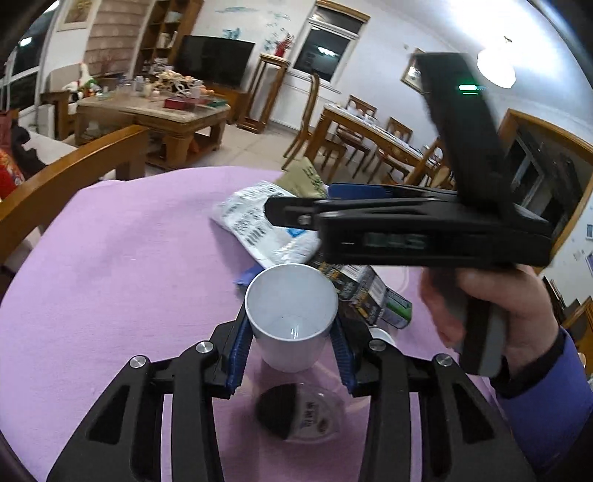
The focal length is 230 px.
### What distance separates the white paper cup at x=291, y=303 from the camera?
4.6 inches

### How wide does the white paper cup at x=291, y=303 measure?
1.7 inches

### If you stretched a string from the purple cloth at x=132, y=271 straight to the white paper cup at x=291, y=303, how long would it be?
4.7 inches

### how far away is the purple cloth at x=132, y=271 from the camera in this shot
5.5 inches

